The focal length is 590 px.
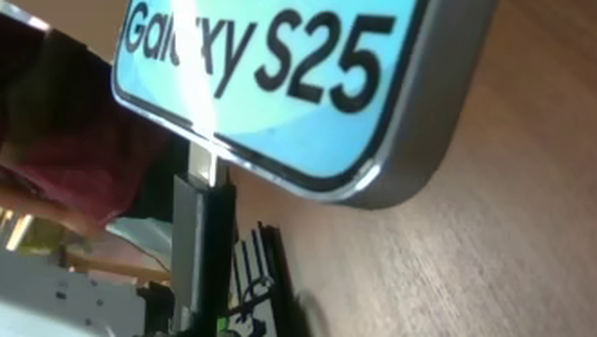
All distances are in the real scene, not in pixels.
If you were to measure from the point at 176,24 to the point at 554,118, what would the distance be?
40.1 centimetres

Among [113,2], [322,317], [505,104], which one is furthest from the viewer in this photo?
[113,2]

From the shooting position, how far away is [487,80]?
1.643ft

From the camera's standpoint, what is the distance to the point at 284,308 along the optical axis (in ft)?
1.890

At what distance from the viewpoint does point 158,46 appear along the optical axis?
8.6 centimetres

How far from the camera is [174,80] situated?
0.080m

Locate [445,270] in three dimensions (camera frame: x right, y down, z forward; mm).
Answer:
(104, 74, 454)

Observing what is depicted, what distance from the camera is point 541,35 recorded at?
47.7cm

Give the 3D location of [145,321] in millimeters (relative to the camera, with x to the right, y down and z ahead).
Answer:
(-113, 113, 425)

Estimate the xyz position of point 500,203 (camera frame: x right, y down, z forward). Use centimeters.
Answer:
(13.7, 2.4, 44.1)

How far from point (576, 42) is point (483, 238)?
15.2 cm

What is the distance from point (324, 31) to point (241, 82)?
1.3cm

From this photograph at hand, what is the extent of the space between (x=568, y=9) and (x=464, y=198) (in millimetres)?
157

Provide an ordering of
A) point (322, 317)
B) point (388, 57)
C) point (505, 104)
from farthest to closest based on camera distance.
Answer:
point (322, 317) → point (505, 104) → point (388, 57)

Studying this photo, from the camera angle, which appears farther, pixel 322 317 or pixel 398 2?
pixel 322 317

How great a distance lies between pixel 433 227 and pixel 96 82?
0.669 m

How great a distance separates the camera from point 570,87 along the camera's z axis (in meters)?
0.436

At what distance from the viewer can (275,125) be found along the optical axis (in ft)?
0.200

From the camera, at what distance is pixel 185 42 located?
0.079 m

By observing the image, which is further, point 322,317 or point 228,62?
point 322,317

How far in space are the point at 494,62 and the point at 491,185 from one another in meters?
0.112

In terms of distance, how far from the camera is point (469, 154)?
0.484 metres
